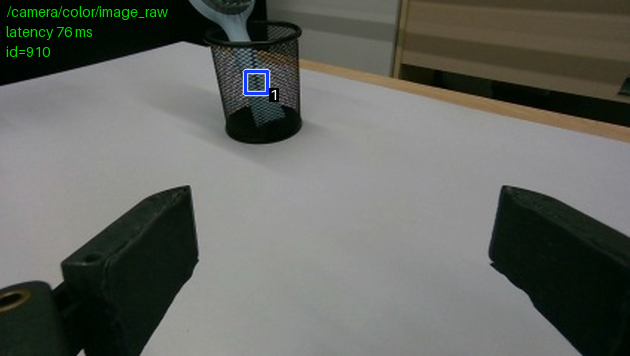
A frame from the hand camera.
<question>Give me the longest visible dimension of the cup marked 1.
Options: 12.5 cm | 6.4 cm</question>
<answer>12.5 cm</answer>
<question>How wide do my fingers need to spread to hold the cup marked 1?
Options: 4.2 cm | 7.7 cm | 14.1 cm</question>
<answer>7.7 cm</answer>
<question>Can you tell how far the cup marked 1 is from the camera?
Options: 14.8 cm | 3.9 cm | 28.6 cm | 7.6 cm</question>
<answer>28.6 cm</answer>
